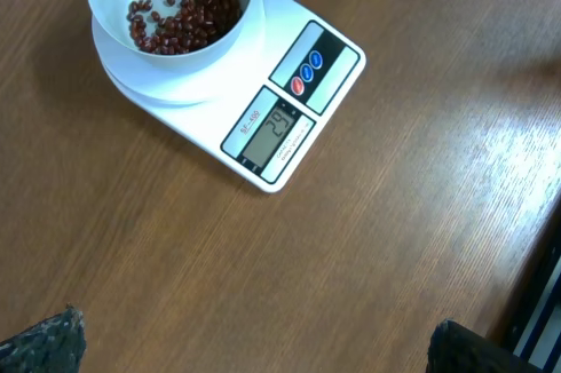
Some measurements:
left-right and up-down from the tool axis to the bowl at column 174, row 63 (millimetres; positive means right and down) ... -65, -47
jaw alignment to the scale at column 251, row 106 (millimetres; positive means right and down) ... -10, -10
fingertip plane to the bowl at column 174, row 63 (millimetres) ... 219
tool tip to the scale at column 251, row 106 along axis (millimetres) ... 249
